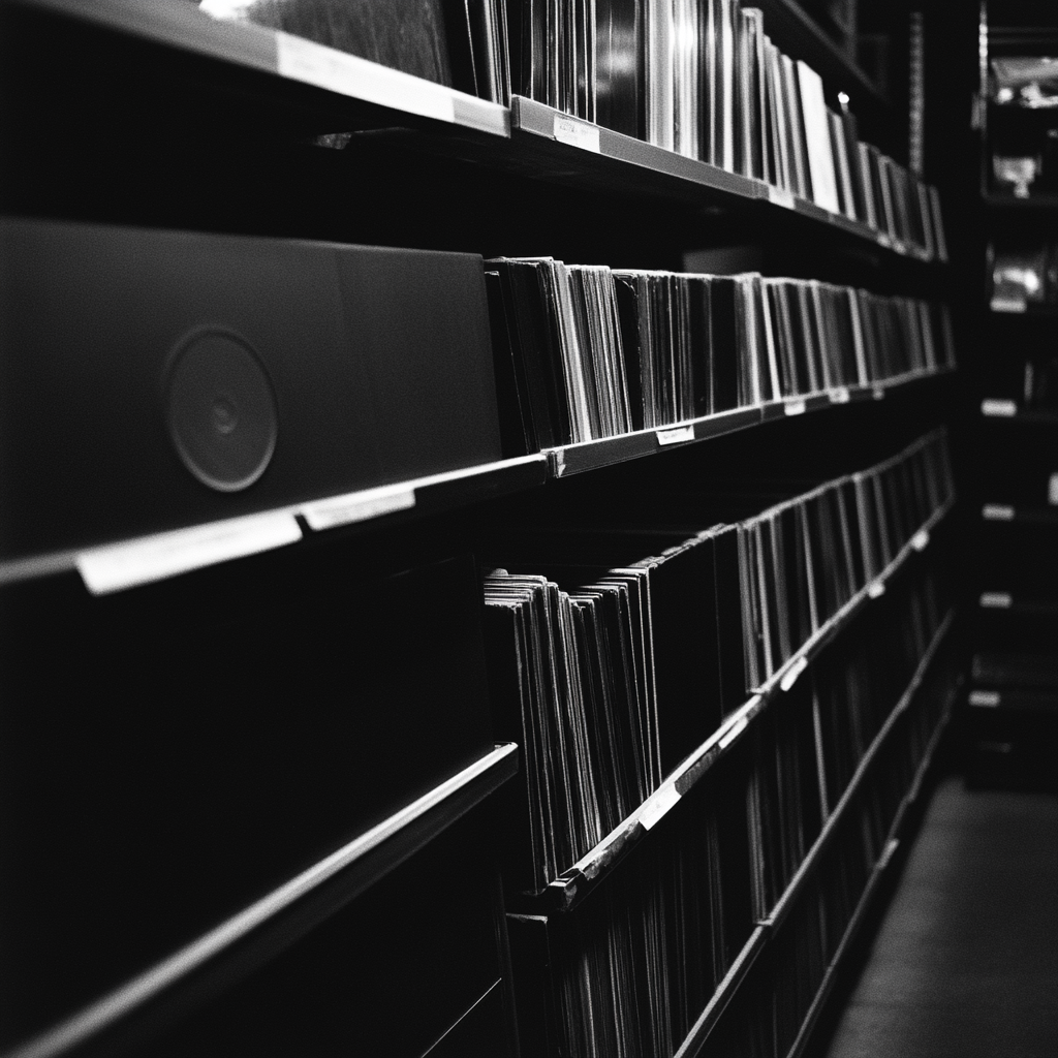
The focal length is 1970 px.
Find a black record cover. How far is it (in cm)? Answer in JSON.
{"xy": [723, 342], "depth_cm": 480.1}
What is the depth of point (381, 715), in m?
3.261
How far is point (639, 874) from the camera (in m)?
4.230
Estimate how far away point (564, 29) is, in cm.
383.5
